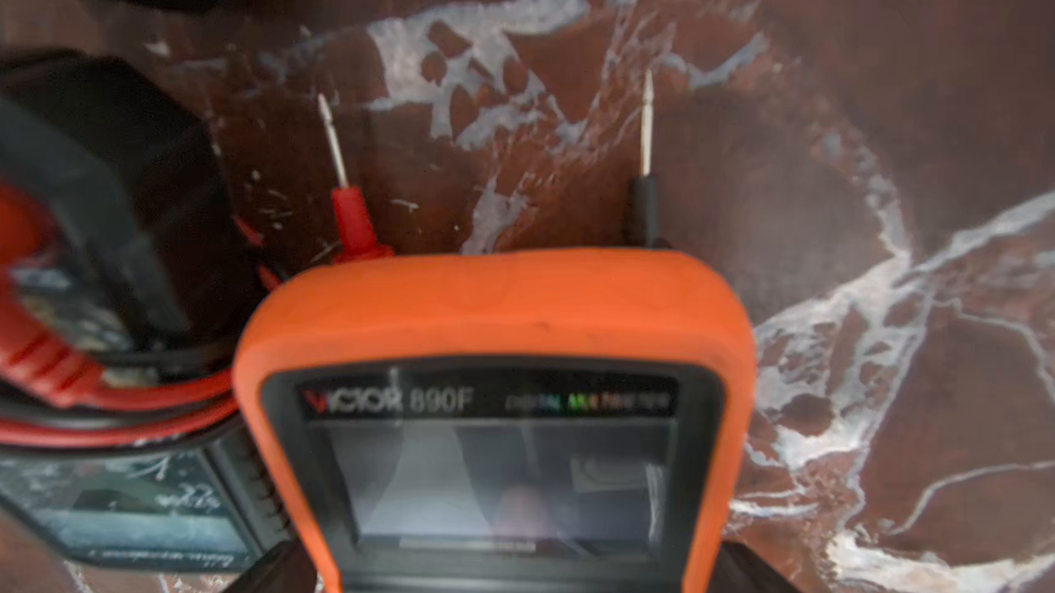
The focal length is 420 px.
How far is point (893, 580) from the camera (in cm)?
13.5
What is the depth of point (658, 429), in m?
0.06
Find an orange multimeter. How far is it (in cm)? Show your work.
Position in the image: (498, 412)
Edges: (268, 468), (740, 460)
Size in the image = √((740 − 268)² + (468 − 460)²) = 472 px
True size ≈ 7.6 cm
Depth = focal length × true size / size in the image = 420 × 7.6 / 472 = 6.8 cm
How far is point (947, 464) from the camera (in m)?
0.11
